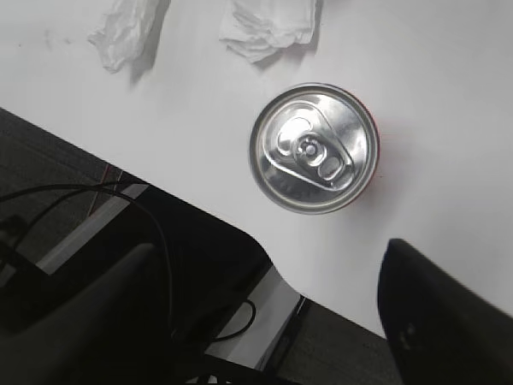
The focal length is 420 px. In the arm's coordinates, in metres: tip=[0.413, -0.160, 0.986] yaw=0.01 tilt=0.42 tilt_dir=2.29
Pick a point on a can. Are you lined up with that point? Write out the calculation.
Can: at (314, 150)
Where the gripper would land: (341, 194)
Gap right in the picture ~ 0.003 m
Gap up in the picture ~ 0.036 m
Picture right, in the arm's axes = (cos(yaw), sin(yaw)) = (cos(0.01), sin(0.01)) = (1.000, 0.010)
Picture up, in the arm's axes = (-sin(yaw), cos(yaw)) = (-0.010, 1.000)
Move = gap right * picture right + gap up * picture up = 0.003 * (1.000, 0.010) + 0.036 * (-0.010, 1.000) = (0.003, 0.036) m
New position = tip + move = (0.413, -0.160) + (0.003, 0.036) = (0.416, -0.124) m
Length of the move = sqrt(0.003**2 + 0.036**2) = 0.036 m
Lined up (within 0.02 m)? 0.036 >= 0.02, so no
